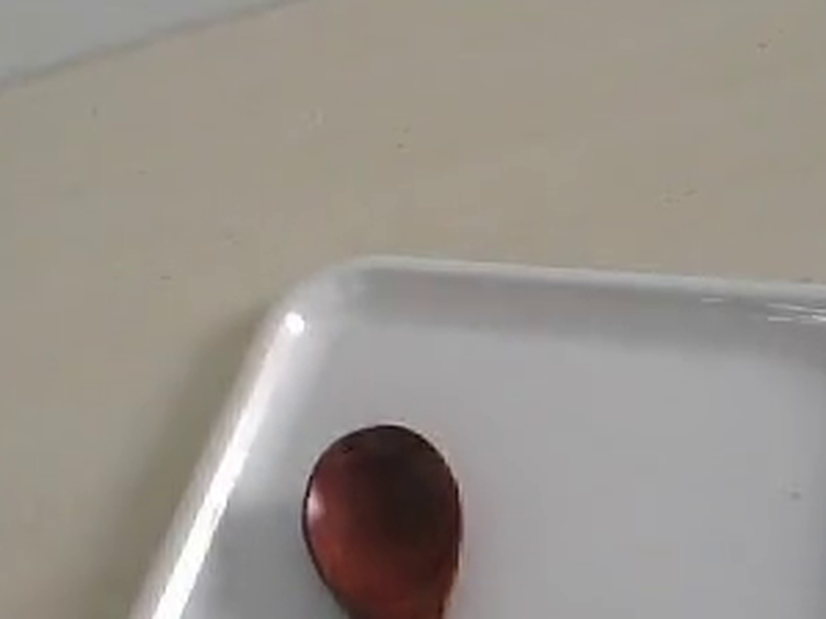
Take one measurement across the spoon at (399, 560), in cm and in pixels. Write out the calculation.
Physical size ≈ 3.6 cm
Edge pixels: (313, 560), (457, 560)
Apparent size = 457 - 313 = 144 px
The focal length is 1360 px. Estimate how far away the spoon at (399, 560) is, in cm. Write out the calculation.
Depth = focal length · physical size / apparent size = 1360 · 3.6 / 144 = 34.0 cm
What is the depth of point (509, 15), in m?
0.494
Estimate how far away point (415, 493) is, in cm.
34.9
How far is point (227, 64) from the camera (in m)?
0.511
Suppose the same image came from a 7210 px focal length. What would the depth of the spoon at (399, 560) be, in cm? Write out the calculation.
Depth = focal length · physical size / apparent size = 7210 · 3.6 / 144 = 180.2 cm
